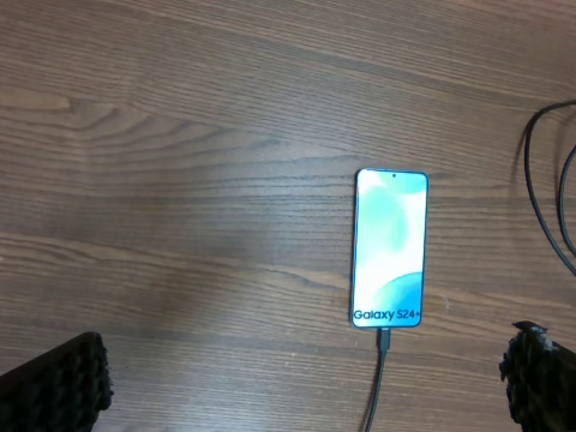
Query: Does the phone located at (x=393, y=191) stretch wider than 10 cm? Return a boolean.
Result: False
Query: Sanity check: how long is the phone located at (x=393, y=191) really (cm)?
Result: 15.5 cm.
